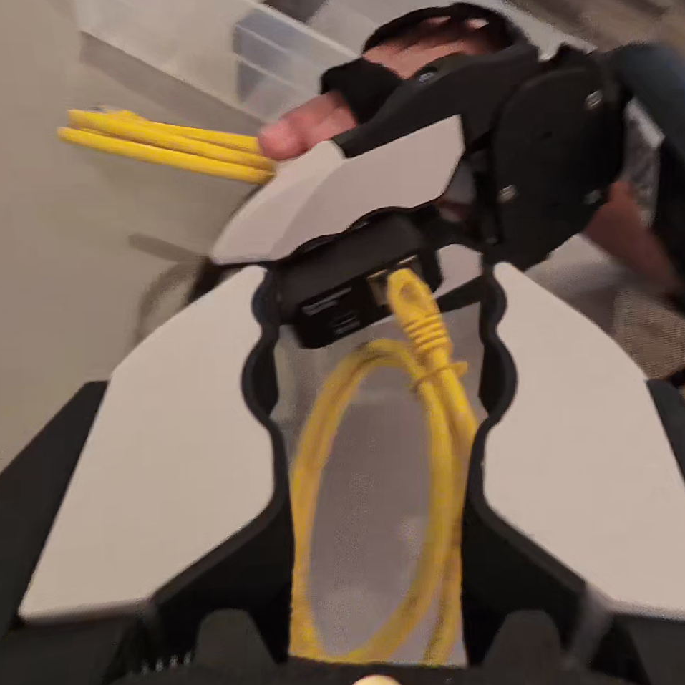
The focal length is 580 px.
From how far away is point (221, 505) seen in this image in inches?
2.91

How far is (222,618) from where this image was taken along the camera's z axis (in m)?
0.062

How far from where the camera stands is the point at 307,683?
0.174 feet

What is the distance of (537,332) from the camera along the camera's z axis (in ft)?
0.327

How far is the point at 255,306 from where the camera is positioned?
0.111m

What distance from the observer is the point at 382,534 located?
33.2cm

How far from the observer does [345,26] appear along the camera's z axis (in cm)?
52.1

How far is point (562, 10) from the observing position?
1.906 m
